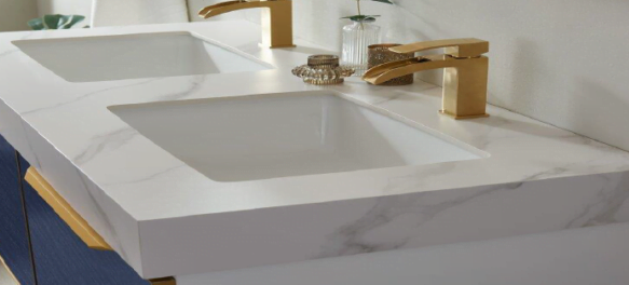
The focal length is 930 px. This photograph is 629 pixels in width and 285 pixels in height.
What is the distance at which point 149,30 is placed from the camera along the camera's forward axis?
7.06 ft

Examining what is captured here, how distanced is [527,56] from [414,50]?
186 mm

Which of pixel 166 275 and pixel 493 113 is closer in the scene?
pixel 166 275

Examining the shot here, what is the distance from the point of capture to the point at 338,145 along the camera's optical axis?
59.6 inches

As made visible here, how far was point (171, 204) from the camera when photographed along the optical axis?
967 millimetres

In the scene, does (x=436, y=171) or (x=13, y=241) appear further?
(x=13, y=241)

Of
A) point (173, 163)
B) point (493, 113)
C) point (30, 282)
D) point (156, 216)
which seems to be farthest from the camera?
point (30, 282)

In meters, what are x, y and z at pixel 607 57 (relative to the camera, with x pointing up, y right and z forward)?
(0.11, 0.37, 1.18)

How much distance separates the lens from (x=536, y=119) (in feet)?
4.37

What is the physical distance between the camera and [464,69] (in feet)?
4.29

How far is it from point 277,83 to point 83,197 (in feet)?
1.72

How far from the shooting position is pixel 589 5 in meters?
1.19

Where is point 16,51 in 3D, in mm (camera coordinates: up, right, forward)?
(183, -598, 1877)

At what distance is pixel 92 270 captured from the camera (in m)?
1.23

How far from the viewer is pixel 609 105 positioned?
1.19 m

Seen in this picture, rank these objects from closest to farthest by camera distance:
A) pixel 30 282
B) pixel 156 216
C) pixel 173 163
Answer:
1. pixel 156 216
2. pixel 173 163
3. pixel 30 282

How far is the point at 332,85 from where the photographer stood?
1.56m

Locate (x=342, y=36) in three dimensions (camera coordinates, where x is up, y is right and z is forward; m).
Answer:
(0.20, 0.05, 1.79)

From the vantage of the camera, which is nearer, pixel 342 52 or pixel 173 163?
pixel 173 163

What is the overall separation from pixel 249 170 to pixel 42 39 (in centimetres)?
79

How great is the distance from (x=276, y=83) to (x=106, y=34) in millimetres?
698

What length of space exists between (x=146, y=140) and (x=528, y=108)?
21.5 inches

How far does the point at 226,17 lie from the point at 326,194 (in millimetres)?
1499
